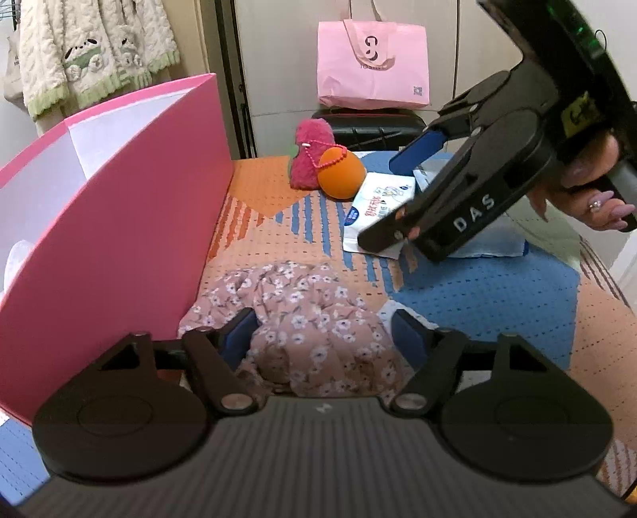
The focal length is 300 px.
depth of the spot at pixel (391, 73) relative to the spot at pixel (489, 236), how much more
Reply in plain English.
Subtracting the depth of the spot at pixel (489, 236) from that of the spot at pixel (391, 73) gives 20.4 inches.

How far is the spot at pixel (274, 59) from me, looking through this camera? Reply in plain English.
The spot at pixel (274, 59) has a depth from the camera of 31.1 inches.

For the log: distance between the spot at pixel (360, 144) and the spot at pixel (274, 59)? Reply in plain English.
The vector from the spot at pixel (360, 144) to the spot at pixel (274, 59) has a length of 15.7 inches.

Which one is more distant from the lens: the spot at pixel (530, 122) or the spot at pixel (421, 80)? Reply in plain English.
Measured from the camera, the farther of the spot at pixel (530, 122) and the spot at pixel (421, 80) is the spot at pixel (421, 80).

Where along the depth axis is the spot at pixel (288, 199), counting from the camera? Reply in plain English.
Looking through the camera, the spot at pixel (288, 199) is about 10.2 inches away.

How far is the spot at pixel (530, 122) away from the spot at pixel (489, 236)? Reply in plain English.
As the crow flies, the spot at pixel (530, 122) to the spot at pixel (489, 236) is 4.2 inches.

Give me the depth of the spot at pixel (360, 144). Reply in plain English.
The spot at pixel (360, 144) appears at a camera distance of 30.1 inches.

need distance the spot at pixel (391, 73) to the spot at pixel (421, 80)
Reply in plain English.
distance from the spot at pixel (391, 73) to the spot at pixel (421, 80) is roughly 3.3 inches

